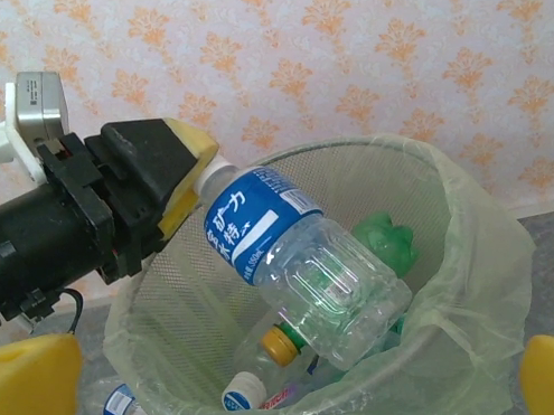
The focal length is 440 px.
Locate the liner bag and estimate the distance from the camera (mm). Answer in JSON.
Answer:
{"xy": [476, 298], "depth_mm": 222}

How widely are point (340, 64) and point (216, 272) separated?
303 mm

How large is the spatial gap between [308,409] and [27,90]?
0.247m

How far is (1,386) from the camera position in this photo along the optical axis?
74 millimetres

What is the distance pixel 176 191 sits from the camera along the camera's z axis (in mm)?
261

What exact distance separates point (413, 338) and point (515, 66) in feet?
1.449

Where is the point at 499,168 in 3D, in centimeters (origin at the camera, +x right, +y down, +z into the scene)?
(31.7, -5.6, 60.3)

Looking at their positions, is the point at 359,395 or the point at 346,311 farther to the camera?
the point at 346,311

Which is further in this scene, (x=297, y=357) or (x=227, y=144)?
(x=227, y=144)

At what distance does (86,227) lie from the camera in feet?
0.771

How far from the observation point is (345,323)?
0.753ft

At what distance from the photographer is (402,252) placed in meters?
0.384

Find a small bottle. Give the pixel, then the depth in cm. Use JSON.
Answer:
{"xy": [123, 409], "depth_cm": 56.6}

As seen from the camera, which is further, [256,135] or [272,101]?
[256,135]

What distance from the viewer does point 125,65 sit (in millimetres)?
585

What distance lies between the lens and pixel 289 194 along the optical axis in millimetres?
257

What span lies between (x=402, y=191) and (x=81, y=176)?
25.4 cm

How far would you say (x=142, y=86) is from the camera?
60.1cm

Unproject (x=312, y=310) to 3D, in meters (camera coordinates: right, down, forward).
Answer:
(0.019, 0.055, 0.236)
